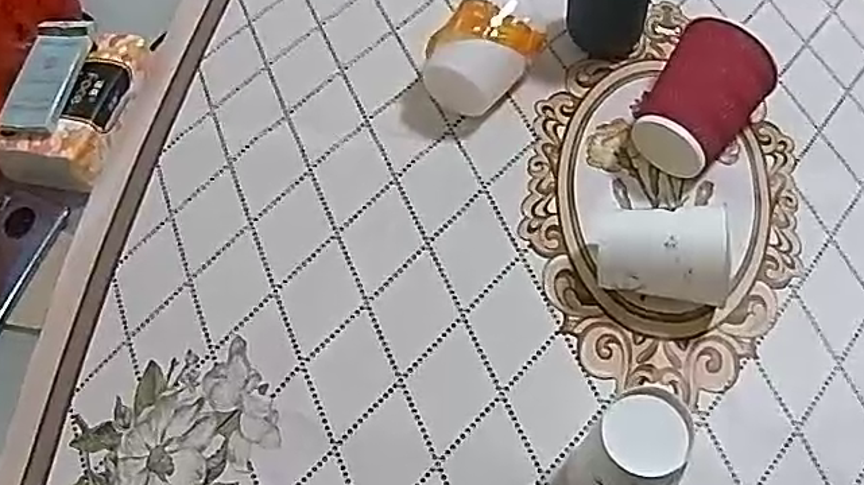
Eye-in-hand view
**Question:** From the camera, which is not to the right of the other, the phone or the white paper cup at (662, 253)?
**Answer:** the phone

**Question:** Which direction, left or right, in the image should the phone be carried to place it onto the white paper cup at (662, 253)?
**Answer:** right

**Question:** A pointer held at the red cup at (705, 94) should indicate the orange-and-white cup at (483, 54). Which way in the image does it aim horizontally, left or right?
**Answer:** left

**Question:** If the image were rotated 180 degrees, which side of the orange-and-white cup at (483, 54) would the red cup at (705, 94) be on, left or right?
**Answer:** left

